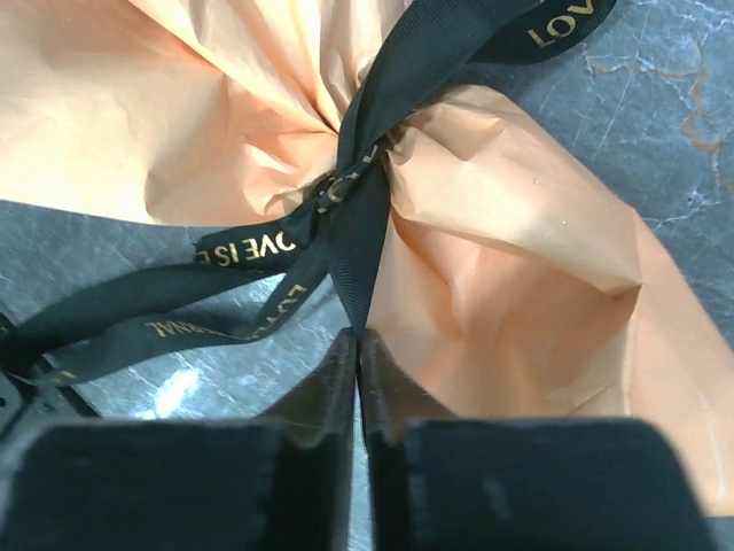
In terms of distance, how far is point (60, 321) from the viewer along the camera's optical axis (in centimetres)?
23.5

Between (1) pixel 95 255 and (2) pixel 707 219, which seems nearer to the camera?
(2) pixel 707 219

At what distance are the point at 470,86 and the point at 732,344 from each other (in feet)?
0.464

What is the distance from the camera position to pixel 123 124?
5.28 inches

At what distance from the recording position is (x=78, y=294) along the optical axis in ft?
0.761

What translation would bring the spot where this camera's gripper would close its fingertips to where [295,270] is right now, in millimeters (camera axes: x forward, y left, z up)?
(31, 26, 23)

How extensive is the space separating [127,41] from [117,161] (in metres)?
0.037

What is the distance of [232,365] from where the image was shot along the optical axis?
0.224 m

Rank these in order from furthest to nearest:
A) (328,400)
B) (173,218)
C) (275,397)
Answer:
(275,397) → (173,218) → (328,400)

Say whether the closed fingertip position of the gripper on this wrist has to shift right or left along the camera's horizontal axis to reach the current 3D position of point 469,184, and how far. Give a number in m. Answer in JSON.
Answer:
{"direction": "right", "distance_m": 0.032}

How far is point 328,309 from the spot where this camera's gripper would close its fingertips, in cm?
6.2

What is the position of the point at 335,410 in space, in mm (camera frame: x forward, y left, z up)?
(82, 5, -25)

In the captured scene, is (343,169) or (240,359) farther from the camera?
(240,359)

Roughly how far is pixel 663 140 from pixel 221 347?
21.2cm

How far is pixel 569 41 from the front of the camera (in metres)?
0.166

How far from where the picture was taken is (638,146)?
17.0 centimetres

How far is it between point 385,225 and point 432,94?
48mm

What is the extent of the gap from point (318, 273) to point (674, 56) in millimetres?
155

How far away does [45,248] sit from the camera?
24.1 cm

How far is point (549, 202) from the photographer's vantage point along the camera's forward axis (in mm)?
121

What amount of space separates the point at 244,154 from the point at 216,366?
0.115 m

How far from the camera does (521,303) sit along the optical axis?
165 mm

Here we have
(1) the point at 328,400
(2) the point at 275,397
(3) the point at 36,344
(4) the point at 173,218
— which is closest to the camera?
(1) the point at 328,400

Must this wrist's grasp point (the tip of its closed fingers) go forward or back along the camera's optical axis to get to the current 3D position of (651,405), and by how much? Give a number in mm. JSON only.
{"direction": "back", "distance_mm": 28}

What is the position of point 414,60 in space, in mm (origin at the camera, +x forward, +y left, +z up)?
(139, -16, 67)

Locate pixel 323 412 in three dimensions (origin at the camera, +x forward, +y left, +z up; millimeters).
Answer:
(81, 7, -24)

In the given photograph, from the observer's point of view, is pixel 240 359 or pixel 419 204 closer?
pixel 419 204
